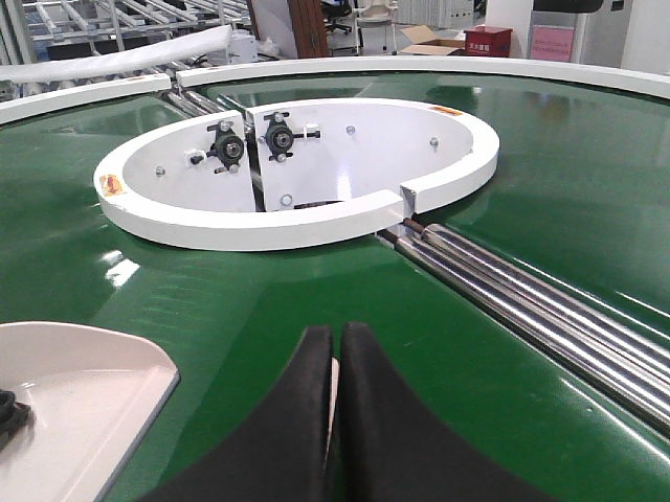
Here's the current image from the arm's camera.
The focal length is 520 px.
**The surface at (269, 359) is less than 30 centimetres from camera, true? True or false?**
False

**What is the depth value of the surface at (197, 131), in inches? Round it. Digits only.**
39

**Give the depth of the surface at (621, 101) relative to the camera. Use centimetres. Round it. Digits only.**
114

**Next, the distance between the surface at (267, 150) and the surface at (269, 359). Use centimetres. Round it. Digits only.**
73

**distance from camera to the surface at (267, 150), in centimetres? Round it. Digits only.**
111

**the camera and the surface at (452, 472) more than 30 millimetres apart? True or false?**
True

